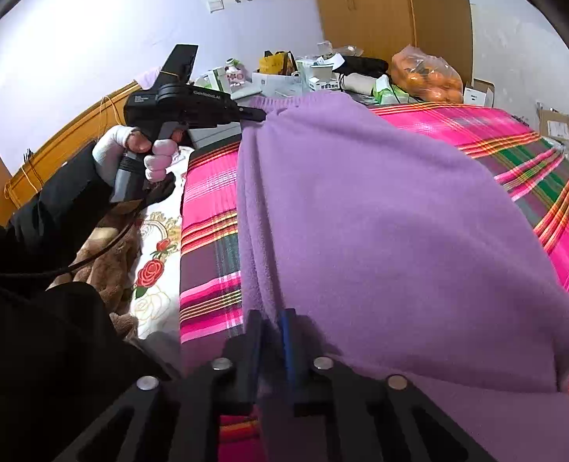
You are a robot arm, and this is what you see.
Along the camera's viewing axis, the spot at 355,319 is 4.7 inches out.
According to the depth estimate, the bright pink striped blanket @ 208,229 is 7.8 inches from the camera.
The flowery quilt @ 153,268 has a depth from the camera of 23.1 inches.
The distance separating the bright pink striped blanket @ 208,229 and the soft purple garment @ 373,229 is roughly 5.2 inches.
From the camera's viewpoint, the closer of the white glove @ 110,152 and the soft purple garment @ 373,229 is the soft purple garment.
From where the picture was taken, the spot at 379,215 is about 6.3 inches away.
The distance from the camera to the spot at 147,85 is 39.5 inches.
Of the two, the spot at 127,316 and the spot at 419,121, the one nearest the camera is the spot at 419,121.
